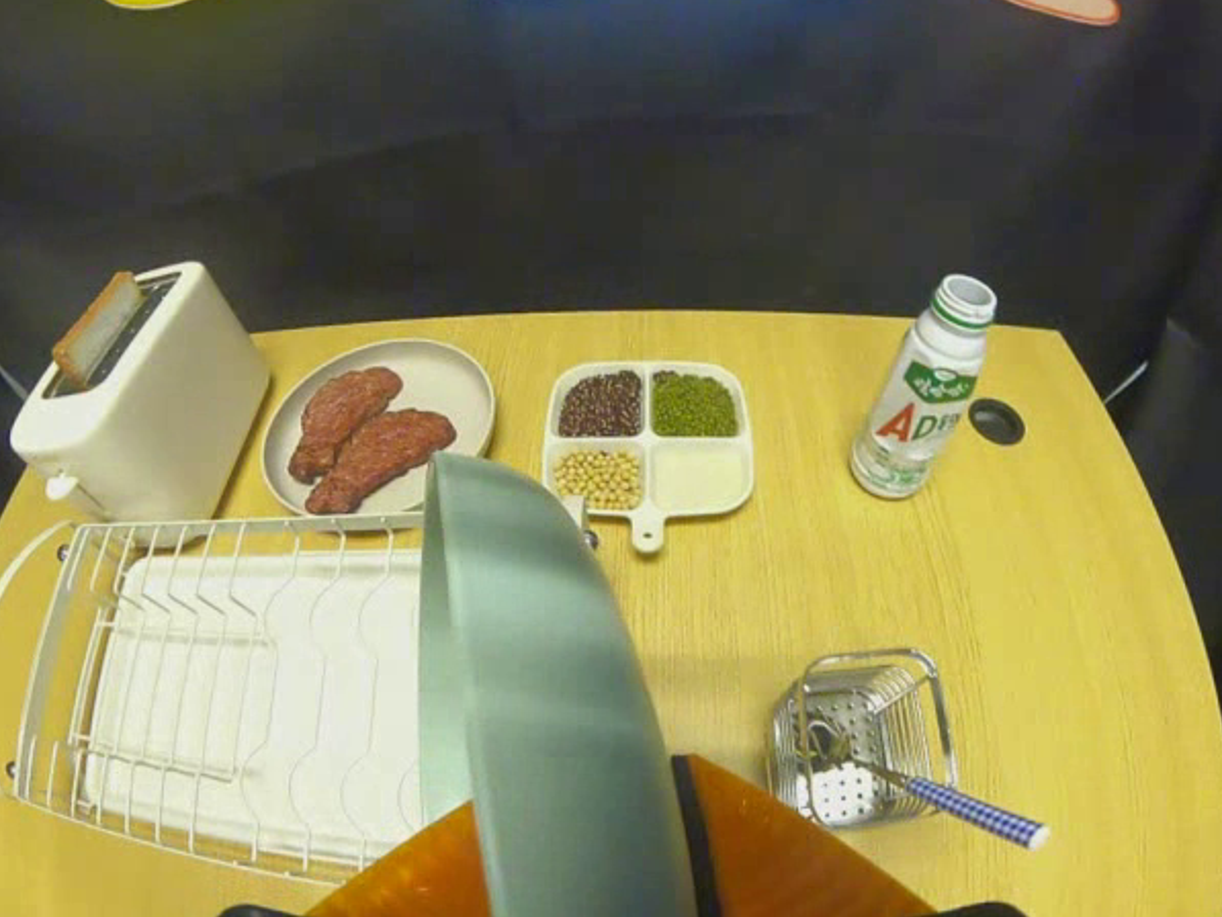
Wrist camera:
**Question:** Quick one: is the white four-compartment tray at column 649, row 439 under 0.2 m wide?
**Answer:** yes

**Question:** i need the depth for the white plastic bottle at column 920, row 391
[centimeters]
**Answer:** 38.8 cm

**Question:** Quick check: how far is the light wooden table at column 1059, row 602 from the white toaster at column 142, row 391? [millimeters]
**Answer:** 685 mm

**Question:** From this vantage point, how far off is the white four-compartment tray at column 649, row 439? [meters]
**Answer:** 0.500 m

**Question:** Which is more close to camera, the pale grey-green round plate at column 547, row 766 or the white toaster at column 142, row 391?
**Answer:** the pale grey-green round plate

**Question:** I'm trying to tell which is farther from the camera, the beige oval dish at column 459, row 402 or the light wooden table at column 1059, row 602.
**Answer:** the beige oval dish

